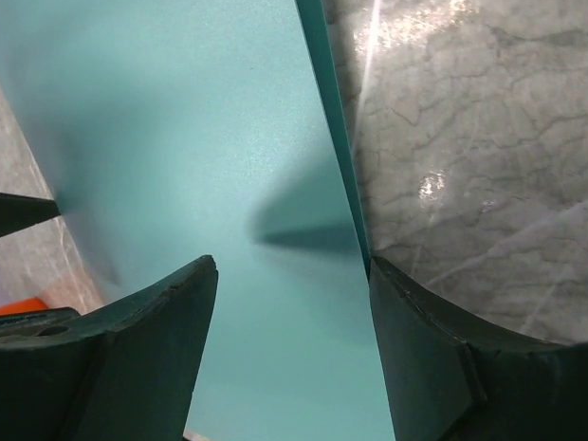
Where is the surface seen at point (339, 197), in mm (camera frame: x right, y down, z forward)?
(18, -9, 146)

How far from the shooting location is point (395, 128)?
0.397 ft

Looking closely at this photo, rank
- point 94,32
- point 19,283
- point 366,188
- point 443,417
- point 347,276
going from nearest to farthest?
point 443,417 < point 366,188 < point 347,276 < point 94,32 < point 19,283

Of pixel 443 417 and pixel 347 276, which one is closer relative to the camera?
pixel 443 417

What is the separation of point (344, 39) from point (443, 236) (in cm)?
7.3

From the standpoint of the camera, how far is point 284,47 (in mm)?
134

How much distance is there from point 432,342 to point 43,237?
41.9 cm

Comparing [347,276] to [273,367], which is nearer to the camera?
[347,276]

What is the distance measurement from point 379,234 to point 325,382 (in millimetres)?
104

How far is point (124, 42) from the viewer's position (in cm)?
18.7

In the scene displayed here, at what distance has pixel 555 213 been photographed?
104mm

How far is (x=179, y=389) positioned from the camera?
0.11m

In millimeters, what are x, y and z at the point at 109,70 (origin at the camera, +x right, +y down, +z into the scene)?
(-100, -81, 204)

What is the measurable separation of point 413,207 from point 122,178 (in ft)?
0.62

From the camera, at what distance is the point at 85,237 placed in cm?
30.9

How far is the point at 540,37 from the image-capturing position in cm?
9.0

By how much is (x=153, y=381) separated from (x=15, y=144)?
1.078ft

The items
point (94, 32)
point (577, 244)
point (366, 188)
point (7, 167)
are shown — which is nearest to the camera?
point (577, 244)

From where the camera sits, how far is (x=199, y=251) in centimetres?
21.9

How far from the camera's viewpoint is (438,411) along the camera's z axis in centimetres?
7.1

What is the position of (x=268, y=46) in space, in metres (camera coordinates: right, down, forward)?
(-0.009, -0.064, 0.138)

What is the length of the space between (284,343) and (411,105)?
0.486ft

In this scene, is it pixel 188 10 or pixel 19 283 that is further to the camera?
pixel 19 283
